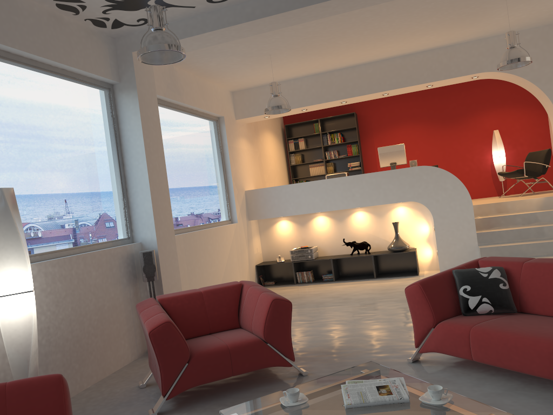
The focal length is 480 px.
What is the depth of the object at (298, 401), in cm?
273.4
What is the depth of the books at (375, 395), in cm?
269.5
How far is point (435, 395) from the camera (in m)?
2.49
